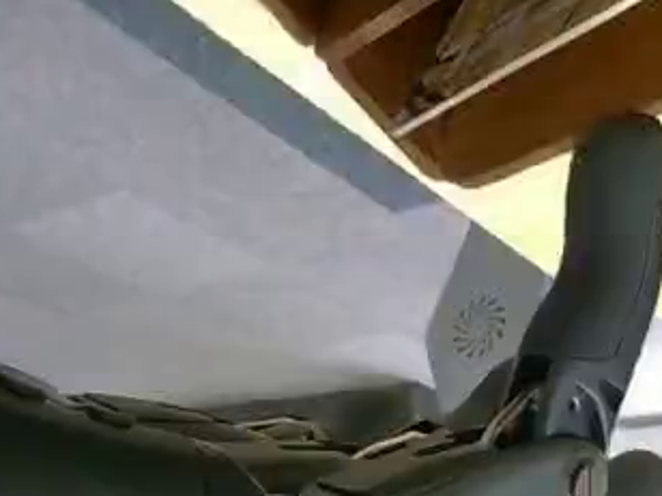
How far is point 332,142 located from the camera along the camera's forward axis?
194.6 cm

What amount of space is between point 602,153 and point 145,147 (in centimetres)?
198.5

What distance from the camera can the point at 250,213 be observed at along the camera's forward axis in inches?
90.43

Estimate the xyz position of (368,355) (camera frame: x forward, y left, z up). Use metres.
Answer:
(3.233, -0.141, -0.362)

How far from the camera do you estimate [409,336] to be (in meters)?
3.004

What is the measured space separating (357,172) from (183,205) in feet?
1.567

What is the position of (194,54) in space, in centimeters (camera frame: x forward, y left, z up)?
(173.3, 23.9, 35.2)

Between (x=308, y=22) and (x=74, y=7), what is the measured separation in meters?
1.599

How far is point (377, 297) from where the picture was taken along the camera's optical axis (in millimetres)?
2716

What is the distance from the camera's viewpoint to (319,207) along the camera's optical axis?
2.235 meters

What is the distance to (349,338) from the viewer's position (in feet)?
10.047

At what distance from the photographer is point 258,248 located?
2.490m

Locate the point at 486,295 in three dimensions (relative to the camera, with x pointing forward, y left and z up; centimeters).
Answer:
(133.7, -22.7, -6.8)

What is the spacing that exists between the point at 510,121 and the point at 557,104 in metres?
0.011

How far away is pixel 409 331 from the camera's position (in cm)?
294.8

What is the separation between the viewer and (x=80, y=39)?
174.0 cm
